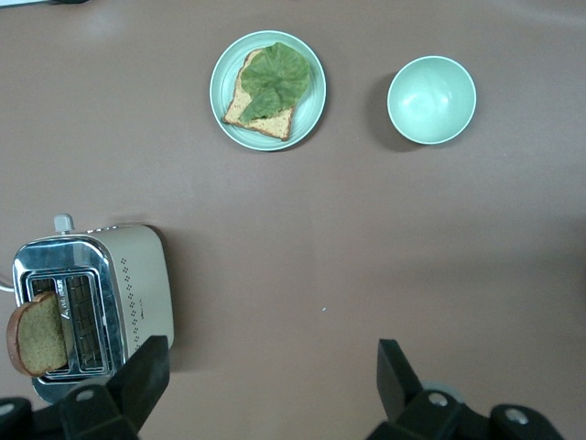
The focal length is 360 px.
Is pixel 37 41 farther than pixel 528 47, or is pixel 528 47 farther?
pixel 37 41

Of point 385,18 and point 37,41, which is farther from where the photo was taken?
point 37,41

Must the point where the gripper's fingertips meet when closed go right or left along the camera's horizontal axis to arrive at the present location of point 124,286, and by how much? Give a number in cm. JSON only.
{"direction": "left", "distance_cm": 23.8}

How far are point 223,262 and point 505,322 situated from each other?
0.51 m

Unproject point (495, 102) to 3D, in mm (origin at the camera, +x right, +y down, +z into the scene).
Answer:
(335, -204, 590)

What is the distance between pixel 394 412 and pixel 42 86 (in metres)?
0.80

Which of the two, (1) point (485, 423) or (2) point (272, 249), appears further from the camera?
(2) point (272, 249)

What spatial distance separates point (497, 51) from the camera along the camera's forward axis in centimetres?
58.3

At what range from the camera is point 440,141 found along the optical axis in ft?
1.84

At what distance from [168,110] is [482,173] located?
56.4 centimetres

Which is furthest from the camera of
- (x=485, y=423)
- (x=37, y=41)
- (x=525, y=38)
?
(x=37, y=41)

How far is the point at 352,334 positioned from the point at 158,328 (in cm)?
33.9

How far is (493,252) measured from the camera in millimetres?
611

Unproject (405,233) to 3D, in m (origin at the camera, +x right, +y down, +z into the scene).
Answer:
(0.191, 0.016, 0.621)

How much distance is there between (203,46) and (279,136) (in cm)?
21.5

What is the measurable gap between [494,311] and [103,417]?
669 millimetres

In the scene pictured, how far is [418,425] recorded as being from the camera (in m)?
0.09

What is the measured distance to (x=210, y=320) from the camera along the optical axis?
665 mm

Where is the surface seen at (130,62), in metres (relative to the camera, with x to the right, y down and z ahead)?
(-0.299, -0.291, 0.636)

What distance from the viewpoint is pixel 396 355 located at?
13.2cm

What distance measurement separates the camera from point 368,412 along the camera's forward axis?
65.5cm

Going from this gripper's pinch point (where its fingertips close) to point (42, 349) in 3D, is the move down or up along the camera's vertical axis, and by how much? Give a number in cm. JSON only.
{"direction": "down", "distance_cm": 11.1}

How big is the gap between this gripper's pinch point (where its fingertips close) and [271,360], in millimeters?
535

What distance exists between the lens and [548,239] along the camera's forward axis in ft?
1.97

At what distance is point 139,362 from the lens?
12.6cm

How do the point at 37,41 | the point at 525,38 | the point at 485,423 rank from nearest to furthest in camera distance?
the point at 485,423
the point at 525,38
the point at 37,41

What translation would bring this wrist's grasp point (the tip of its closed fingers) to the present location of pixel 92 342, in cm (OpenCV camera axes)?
(-28.2, 10.8, 34.3)
